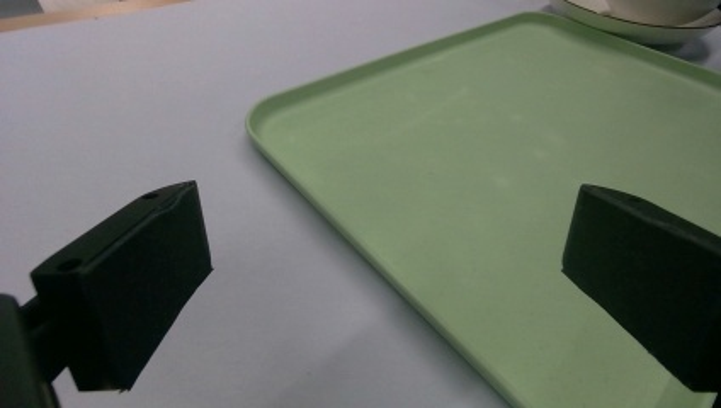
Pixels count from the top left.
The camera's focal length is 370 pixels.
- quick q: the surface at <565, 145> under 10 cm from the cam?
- no
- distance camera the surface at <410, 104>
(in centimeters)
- Roughly 27.8 cm from the viewpoint.
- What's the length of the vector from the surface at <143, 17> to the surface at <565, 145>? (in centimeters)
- ~40.1 cm
